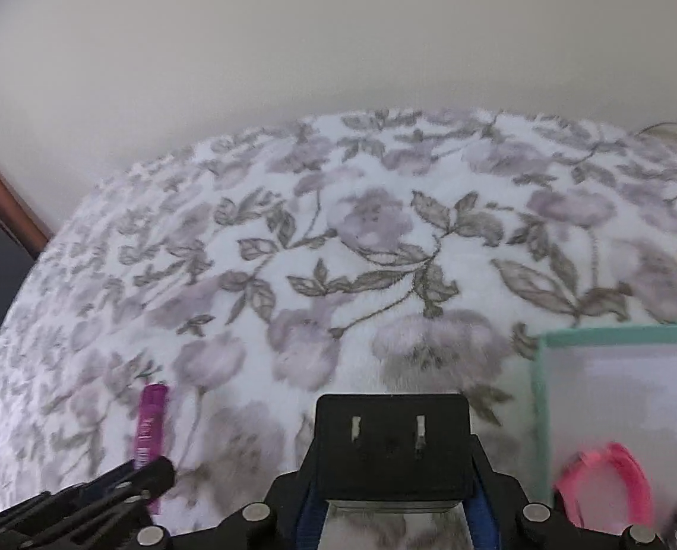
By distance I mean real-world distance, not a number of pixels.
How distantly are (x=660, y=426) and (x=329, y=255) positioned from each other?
9.79 inches

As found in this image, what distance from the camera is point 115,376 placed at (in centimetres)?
27.9

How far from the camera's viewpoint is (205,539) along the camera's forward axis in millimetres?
60

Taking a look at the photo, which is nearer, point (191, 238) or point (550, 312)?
point (550, 312)

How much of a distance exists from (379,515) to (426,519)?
0.079ft

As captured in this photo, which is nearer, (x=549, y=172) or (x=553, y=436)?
(x=553, y=436)

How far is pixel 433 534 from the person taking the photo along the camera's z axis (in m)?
0.139

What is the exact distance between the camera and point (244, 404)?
22.0 centimetres

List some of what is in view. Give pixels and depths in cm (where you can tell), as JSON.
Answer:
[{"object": "black plug adapter", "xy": [392, 451], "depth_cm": 7.7}, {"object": "pink ring", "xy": [610, 484]}]

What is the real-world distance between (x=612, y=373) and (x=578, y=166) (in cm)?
20.1

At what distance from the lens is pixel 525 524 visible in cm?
5.5

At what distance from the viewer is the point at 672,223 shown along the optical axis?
20.3cm

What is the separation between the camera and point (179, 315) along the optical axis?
0.965 ft

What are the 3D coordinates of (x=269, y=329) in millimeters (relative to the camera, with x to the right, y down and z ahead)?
(-48, 37, 251)

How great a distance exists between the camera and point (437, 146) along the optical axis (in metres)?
0.332

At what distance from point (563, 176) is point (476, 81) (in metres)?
0.177

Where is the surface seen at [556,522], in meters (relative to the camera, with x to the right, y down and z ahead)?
(0.045, 0.051, 0.054)

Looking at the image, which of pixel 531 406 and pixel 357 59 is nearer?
pixel 531 406
